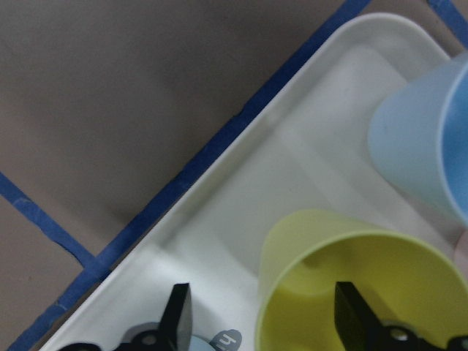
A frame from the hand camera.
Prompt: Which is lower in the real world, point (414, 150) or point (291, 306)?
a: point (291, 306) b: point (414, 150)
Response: a

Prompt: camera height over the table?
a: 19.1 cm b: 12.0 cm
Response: a

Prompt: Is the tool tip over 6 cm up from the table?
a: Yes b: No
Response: b

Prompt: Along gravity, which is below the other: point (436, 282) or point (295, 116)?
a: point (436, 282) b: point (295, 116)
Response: b

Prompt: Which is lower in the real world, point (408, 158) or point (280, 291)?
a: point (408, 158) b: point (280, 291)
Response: b

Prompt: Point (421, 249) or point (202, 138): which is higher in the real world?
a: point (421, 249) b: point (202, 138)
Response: a

